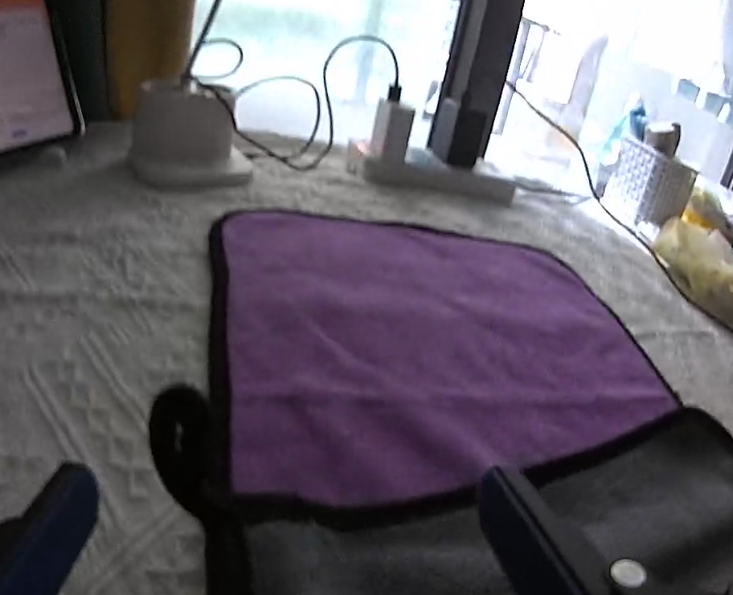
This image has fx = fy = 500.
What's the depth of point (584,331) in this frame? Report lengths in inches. Around 12.9 inches
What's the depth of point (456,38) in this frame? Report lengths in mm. Around 654 millimetres
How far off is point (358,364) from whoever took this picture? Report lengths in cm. Around 23.8 centimetres
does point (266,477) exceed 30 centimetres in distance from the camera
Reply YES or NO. NO
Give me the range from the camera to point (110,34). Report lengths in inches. Around 15.8 inches
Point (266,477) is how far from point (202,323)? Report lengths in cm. Around 9.9 centimetres
